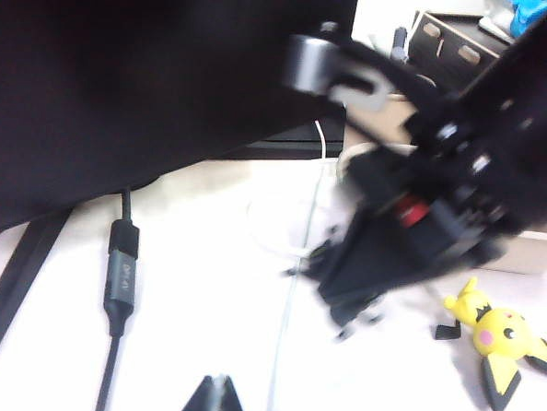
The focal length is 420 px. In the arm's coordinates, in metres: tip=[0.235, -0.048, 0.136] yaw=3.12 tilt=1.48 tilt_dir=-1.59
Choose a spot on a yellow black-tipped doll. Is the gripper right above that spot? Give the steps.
Yellow black-tipped doll: at (495, 337)
Spot straight below the gripper: below the image
Error right in the image ≈ 0.144 m
Error up in the image ≈ 0.103 m
Image right, in the arm's axes = (cos(yaw), sin(yaw)) = (cos(3.12), sin(3.12)) = (-1.000, 0.022)
Image up, in the arm's axes = (-sin(yaw), cos(yaw)) = (-0.022, -1.000)
Move = error right * image right + error up * image up = 0.144 * (-1.000, 0.022) + 0.103 * (-0.022, -1.000) = (-0.146, -0.100) m
Target = tip + move = (0.235, -0.048) + (-0.146, -0.100) = (0.089, -0.148) m
Length of the move = sqrt((-0.146)^2 + (-0.100)^2) = 0.177 m
Lined up (within 0.02 m)? 0.177 >= 0.02, so no
